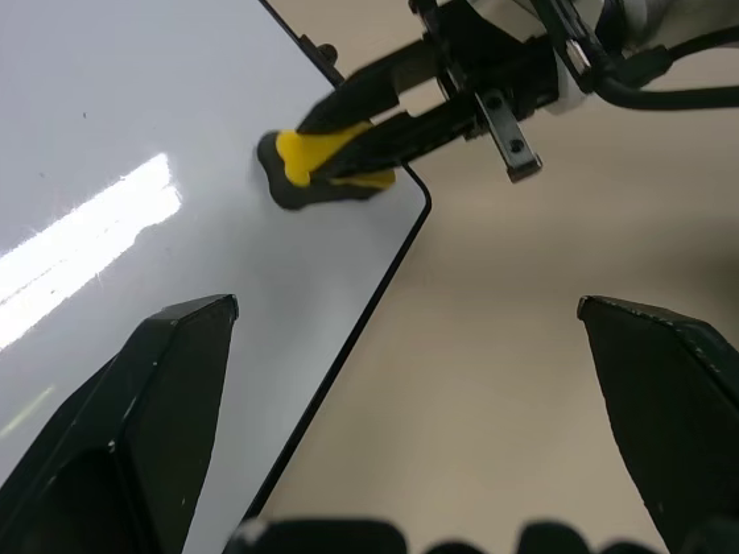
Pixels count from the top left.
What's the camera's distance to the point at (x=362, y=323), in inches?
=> It's 9.5 inches away.
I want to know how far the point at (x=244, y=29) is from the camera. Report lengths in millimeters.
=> 259 millimeters, roughly.
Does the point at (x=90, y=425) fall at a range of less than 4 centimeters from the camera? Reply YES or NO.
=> NO
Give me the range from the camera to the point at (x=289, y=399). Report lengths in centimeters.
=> 20.5 centimeters.
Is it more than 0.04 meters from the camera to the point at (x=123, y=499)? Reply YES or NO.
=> YES
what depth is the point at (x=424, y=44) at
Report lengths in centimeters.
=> The depth is 21.4 centimeters.
